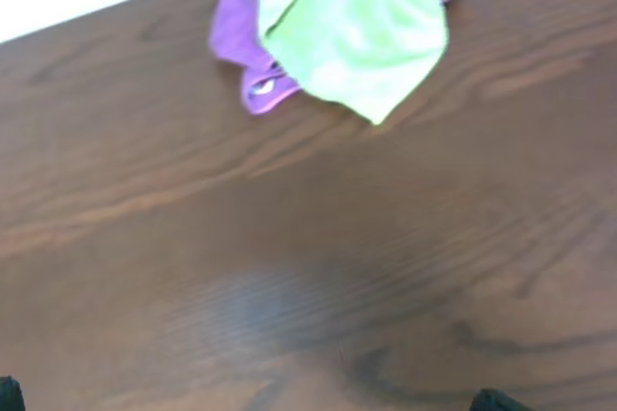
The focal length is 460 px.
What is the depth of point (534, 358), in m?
0.296
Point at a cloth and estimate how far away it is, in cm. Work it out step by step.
Location: (357, 48)
Opposite edges: (278, 62), (435, 62)
Span in pixels = 435 - 278 = 157 px
Real span ≈ 14.9 cm
Depth = focal length * real span / span in pixels = 460 * 14.9 / 157 = 43.7 cm
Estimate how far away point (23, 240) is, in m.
0.415
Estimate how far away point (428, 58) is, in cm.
43.2
